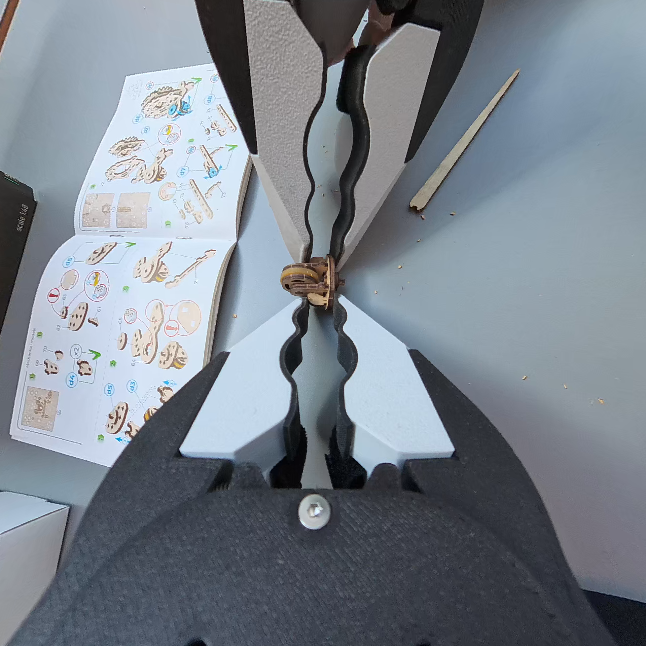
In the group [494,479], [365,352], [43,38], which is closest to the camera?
[494,479]

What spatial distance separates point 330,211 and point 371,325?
0.320 ft

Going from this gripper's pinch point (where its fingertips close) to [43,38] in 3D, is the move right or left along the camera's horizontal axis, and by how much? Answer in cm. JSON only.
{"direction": "left", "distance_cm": 28.8}

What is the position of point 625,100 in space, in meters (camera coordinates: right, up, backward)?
(0.164, 0.121, -0.147)

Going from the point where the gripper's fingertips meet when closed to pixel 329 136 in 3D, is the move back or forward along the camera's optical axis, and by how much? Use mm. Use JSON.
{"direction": "forward", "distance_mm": 31}

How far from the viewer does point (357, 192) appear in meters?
0.123

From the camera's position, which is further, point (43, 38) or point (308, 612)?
point (43, 38)

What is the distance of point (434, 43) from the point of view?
9.6cm

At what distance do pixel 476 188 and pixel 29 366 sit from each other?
312mm

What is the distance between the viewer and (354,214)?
130mm

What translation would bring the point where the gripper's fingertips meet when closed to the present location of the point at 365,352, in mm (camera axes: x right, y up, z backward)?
(16, -25, 58)

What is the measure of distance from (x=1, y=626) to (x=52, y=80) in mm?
420

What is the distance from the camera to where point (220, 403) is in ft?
0.250

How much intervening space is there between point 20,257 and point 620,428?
403mm

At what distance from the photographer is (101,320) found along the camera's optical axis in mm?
180

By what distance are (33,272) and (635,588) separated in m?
0.399

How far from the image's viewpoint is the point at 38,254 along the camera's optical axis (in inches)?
8.61

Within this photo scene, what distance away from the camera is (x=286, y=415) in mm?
73

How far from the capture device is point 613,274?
13.2cm

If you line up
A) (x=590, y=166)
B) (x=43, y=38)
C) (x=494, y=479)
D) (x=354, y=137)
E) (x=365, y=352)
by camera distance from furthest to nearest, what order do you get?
(x=43, y=38) → (x=590, y=166) → (x=354, y=137) → (x=365, y=352) → (x=494, y=479)

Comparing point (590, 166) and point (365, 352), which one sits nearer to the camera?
point (365, 352)

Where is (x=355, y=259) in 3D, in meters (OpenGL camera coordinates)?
(0.019, 0.038, -0.162)

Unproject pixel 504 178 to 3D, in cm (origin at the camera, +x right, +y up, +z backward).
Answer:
(10.2, 8.1, -15.3)

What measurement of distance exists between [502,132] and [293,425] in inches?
7.81

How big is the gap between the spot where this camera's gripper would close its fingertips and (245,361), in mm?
72

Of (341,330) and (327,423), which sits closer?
(341,330)

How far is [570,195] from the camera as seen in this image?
14.4cm
